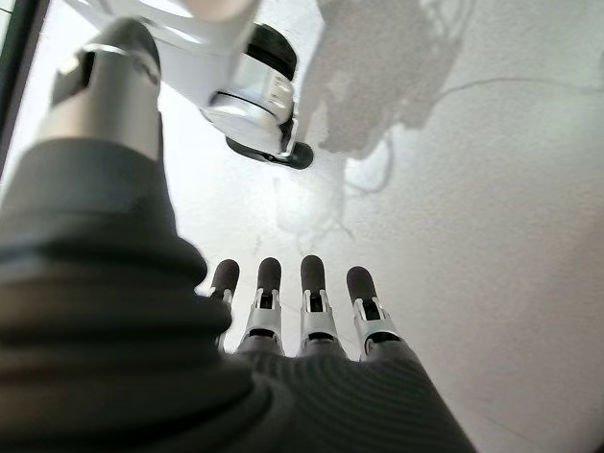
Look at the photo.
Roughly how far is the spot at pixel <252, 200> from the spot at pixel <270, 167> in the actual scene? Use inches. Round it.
3 inches
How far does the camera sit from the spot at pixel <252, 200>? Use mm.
651 millimeters
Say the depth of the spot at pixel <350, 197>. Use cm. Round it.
64 centimeters
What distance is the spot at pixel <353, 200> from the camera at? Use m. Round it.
0.64 meters
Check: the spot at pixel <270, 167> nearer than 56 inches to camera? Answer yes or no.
yes
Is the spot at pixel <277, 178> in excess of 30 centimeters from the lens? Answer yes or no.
yes
